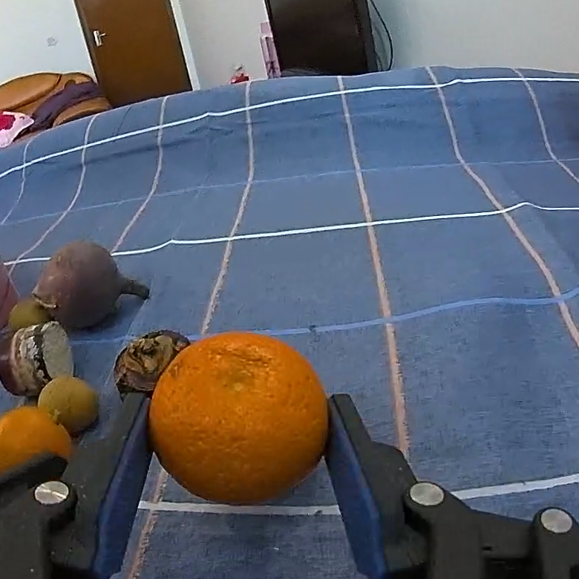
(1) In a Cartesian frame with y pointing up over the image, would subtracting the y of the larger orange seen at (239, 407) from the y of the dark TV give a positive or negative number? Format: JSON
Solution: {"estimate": "positive"}
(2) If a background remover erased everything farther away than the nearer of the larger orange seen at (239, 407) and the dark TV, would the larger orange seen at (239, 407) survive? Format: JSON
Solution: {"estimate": "yes"}
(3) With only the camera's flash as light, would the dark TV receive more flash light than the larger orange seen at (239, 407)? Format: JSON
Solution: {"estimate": "no"}
